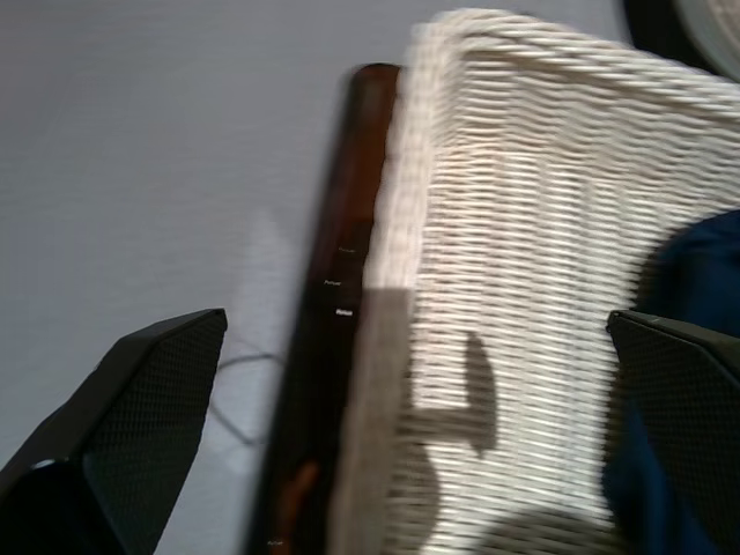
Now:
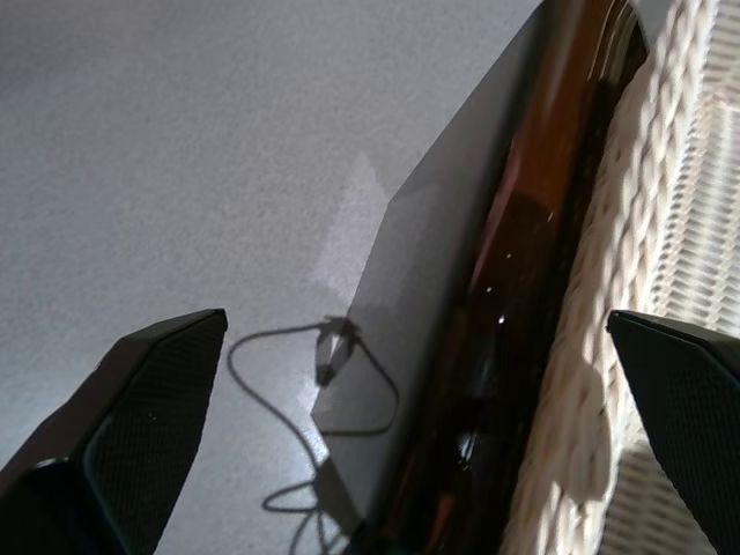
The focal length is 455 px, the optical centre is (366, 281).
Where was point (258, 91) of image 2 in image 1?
[151, 164]
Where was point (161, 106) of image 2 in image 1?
[54, 191]
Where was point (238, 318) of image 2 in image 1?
hidden
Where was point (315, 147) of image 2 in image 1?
[214, 210]
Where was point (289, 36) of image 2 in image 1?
[176, 106]
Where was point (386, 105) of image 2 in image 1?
[278, 160]
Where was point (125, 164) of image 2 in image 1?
[22, 254]
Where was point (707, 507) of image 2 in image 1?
on the gripper
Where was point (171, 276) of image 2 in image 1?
[84, 360]
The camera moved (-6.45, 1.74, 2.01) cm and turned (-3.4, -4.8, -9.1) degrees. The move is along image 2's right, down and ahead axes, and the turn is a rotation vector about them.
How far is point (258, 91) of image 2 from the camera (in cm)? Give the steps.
Same point in image 1: (151, 164)
Lens distortion: small
Without the rotation = (151, 164) rotated by (3.4, 4.8, 9.1) degrees = (215, 110)
Parallax in x = 215 − 258 = -43 px
Pixels from centre = 215 − 366 = -151 px
Depth = (focal length × move right − pixels from centre × move ahead) / parallax = (455 × (-6.45) − (-151) × 2.01) / (-43) = (-2934.75 − (-303.51)) / (-43) = -2631.24 / (-43) = 61.2 cm
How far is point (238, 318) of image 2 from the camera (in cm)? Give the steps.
Same point in image 1: hidden, so can't triangulate
Depth by eye ≈ 54.6 cm
